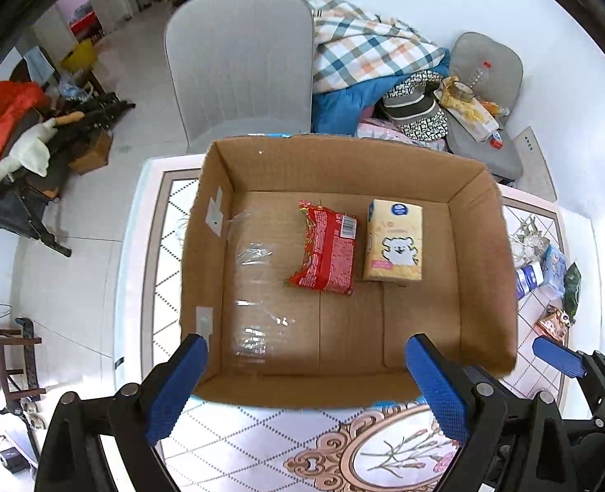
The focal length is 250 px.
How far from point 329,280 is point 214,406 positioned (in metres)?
0.220

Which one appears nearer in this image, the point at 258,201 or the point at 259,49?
the point at 258,201

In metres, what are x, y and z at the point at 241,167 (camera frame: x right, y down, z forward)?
(-0.071, -0.093, 0.284)

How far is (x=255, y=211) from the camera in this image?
0.323m

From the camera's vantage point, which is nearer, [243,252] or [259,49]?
[243,252]

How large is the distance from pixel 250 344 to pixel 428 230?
0.281m

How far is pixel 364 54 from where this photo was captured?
1.904ft

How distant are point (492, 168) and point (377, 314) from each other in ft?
2.881

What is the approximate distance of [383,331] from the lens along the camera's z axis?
0.289m

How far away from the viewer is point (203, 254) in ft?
0.799

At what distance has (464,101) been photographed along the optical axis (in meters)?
0.709

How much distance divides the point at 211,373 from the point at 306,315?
0.430 feet

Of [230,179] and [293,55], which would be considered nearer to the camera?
[230,179]

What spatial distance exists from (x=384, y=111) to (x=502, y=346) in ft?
2.812

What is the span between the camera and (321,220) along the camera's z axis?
0.289m

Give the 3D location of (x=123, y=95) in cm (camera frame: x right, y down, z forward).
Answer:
(-138.6, -119.8, 134.0)

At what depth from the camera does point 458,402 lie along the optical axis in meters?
0.057

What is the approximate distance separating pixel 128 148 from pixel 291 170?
1474 millimetres

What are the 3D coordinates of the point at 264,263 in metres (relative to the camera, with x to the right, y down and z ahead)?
(-0.046, 0.021, 0.307)

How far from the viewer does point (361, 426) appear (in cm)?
26.2

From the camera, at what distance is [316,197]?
0.332 metres
